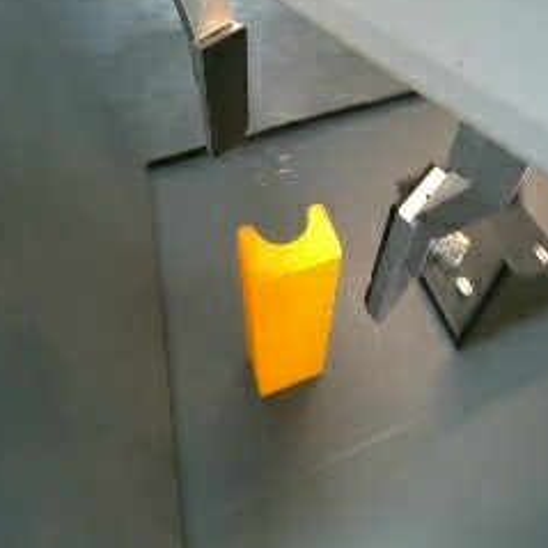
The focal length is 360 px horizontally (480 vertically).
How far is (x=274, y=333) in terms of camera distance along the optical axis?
0.203 metres

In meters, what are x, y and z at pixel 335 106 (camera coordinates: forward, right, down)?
(0.384, 0.066, -0.134)

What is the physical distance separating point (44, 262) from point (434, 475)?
26.0 cm

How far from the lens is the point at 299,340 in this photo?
0.217m

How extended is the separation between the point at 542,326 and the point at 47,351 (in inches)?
13.32

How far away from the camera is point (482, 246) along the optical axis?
0.988 feet

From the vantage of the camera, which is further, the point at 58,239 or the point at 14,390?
the point at 58,239

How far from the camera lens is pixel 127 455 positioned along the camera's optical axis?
199 mm

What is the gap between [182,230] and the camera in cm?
32.1

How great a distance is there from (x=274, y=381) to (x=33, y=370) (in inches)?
5.41

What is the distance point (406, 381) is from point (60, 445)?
21.5 cm

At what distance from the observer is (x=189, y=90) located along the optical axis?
352mm

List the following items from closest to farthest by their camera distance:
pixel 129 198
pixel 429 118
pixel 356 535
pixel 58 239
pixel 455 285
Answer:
pixel 356 535 → pixel 58 239 → pixel 455 285 → pixel 129 198 → pixel 429 118

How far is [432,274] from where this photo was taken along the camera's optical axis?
290 mm

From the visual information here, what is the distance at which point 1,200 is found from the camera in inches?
8.31

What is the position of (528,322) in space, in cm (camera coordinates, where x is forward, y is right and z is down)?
(27.5, 19.7, 2.8)

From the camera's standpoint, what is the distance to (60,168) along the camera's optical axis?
0.851 feet

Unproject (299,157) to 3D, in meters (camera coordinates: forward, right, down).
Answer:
(0.366, 0.026, -0.089)

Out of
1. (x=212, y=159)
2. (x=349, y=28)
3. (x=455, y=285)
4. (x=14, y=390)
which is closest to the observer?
(x=349, y=28)

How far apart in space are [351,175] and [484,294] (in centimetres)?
16.0

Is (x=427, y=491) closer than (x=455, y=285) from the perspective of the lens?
Yes

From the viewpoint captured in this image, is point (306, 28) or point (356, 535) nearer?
point (356, 535)

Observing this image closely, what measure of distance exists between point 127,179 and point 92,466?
0.193 meters
